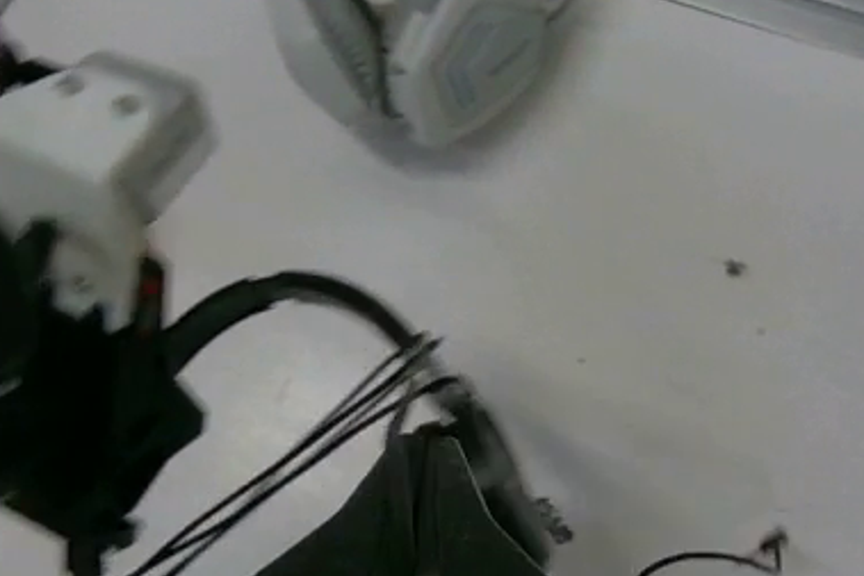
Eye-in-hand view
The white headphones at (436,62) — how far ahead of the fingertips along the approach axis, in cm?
I'd say 33.8 cm.

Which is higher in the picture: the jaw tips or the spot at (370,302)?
The spot at (370,302) is higher in the picture.

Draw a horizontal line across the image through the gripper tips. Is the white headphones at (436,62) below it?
No.

